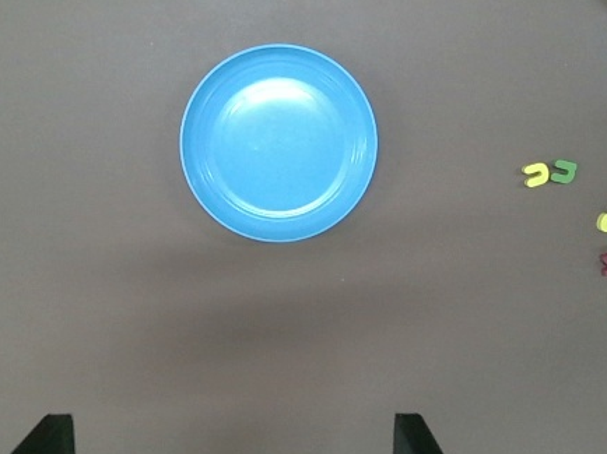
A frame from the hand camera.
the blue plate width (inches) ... 7.8
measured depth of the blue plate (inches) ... 22.1
